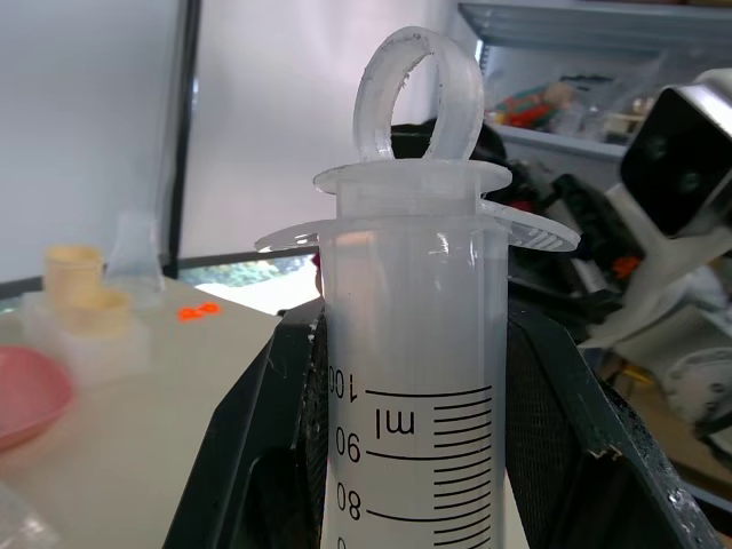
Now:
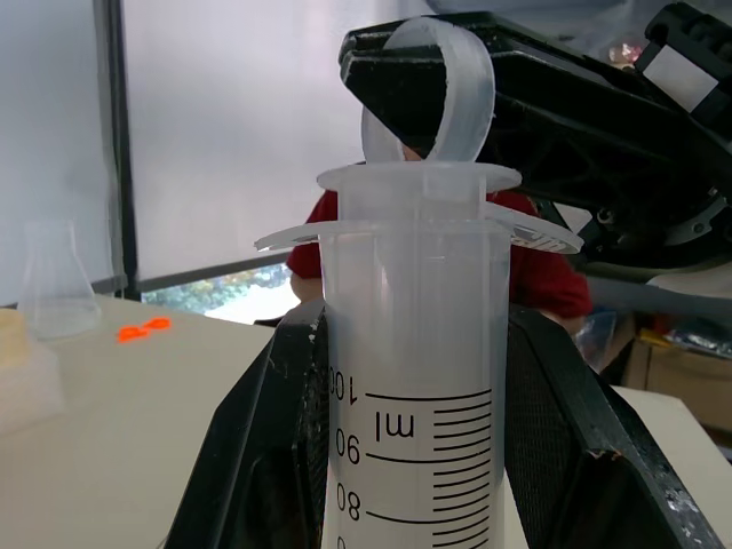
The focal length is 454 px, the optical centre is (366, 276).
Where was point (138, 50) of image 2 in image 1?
[206, 57]
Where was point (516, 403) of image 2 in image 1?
on the gripper
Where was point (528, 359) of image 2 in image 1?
on the gripper
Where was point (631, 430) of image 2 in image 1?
on the gripper
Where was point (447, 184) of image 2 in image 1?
moved
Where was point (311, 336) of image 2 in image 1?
on the gripper
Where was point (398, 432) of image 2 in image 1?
moved
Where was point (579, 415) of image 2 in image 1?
on the gripper
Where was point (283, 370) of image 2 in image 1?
on the gripper
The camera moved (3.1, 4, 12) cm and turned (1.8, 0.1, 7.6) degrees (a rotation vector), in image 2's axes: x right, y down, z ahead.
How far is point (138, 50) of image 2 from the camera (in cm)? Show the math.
In image 1: (206, 57)
Lens distortion: small
With the camera's turn undone = (206, 57) rotated by (-1.8, -0.1, -7.6) degrees = (181, 97)
Disparity in y = 97 - 50 = 47 px
Pixels from centre = 97 - 276 = -179 px
Depth = (focal length × move down - pixels from centre × move ahead) / disparity = (454 × 4 - (-179) × 12) / 47 = (1816 - (-2148)) / 47 = 3964 / 47 = 84.3 cm
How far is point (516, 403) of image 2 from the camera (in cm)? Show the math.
In image 1: it moves with the camera, so can't triangulate
Depth ≈ 8.0 cm
